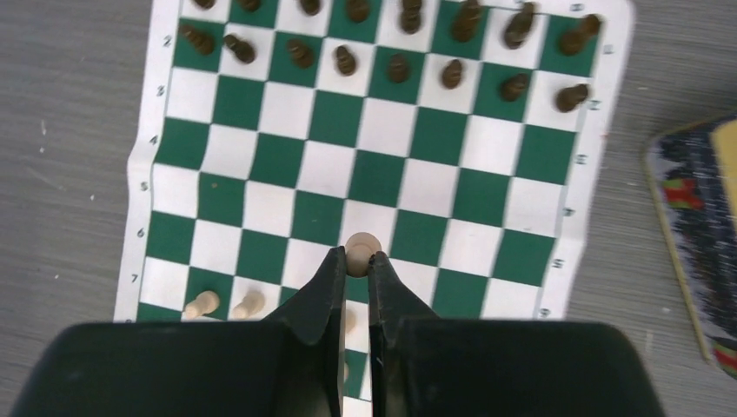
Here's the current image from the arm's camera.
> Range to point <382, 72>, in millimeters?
roughly 263 mm
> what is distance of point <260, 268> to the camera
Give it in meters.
roughly 0.283 m
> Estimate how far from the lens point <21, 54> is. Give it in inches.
roughly 11.4 in
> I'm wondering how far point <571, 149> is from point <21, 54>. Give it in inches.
roughly 16.4 in
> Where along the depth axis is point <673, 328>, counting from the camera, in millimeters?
roughly 258 mm
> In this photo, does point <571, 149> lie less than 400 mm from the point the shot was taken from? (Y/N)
Y
